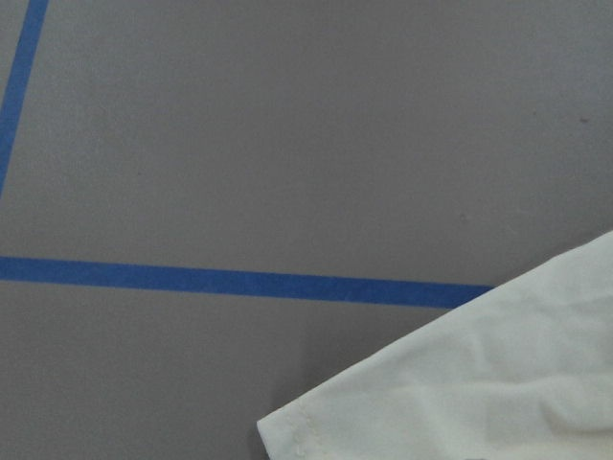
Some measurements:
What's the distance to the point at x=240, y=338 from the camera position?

The distance between the lens and the point at x=240, y=338 is 17.5cm.

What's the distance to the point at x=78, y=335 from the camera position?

The distance between the lens and the point at x=78, y=335 is 17.8cm.

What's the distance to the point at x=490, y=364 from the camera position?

The distance between the lens and the point at x=490, y=364 is 16.4cm.

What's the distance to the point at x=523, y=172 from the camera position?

The distance between the lens and the point at x=523, y=172 is 18.7cm.

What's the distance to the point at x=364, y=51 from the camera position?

The distance between the lens and the point at x=364, y=51 is 20.4cm.

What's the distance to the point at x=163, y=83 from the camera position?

The distance between the lens and the point at x=163, y=83 is 20.5cm.

